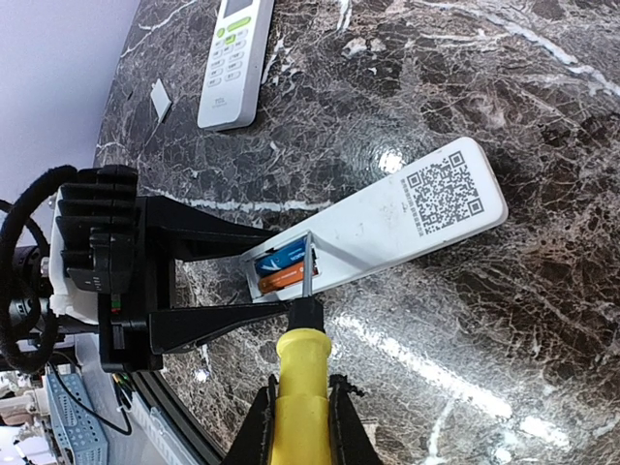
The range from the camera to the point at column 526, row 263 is 4.6 in.
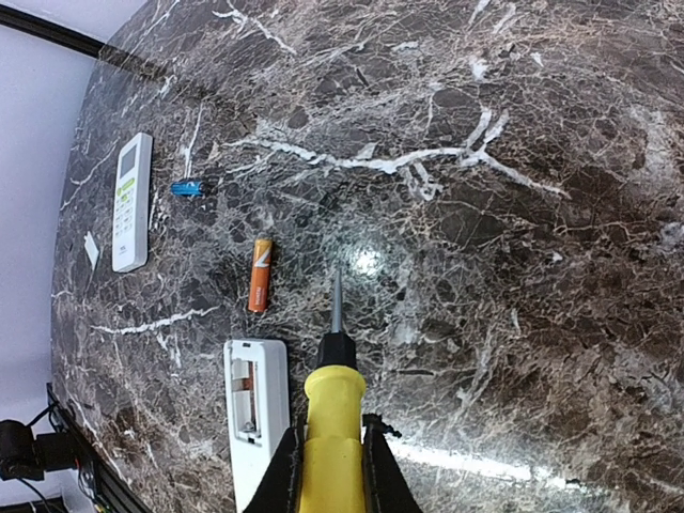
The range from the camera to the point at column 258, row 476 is 7.2 in.
